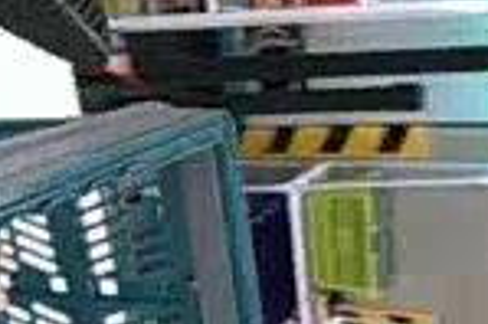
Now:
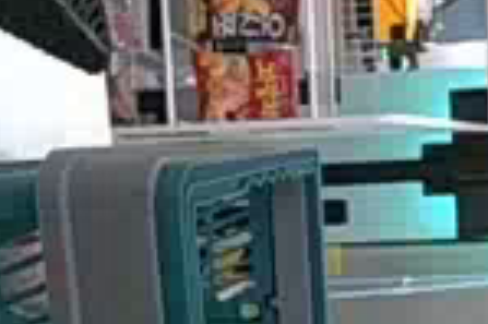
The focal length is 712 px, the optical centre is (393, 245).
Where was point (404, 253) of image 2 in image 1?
out of view
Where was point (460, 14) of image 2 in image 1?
out of view
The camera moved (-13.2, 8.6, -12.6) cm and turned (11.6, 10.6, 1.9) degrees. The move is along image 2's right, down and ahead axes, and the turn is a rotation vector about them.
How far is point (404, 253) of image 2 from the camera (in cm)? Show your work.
Same point in image 1: out of view, so can't triangulate
Depth ~ 235.3 cm
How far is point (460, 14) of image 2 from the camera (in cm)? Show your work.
Same point in image 1: out of view, so can't triangulate
Depth ~ 791.0 cm
